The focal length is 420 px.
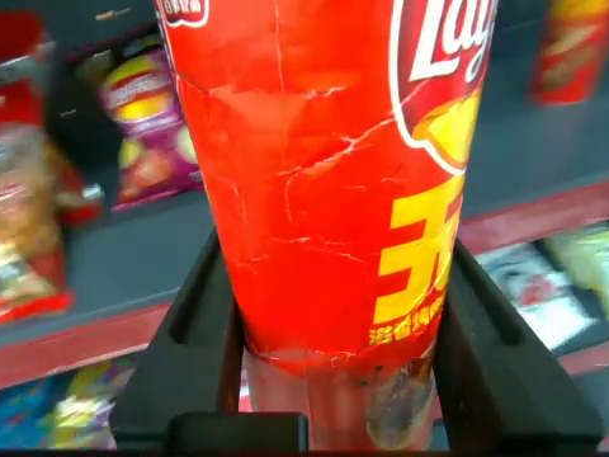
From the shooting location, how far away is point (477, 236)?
1.255ft

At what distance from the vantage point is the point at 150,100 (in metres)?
0.449

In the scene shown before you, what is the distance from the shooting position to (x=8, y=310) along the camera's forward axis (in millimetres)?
375

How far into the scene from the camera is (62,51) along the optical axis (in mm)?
496

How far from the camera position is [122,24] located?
492mm

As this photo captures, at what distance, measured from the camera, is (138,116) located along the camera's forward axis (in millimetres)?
451

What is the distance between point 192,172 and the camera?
47.8cm

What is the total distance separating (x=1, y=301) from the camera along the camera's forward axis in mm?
372
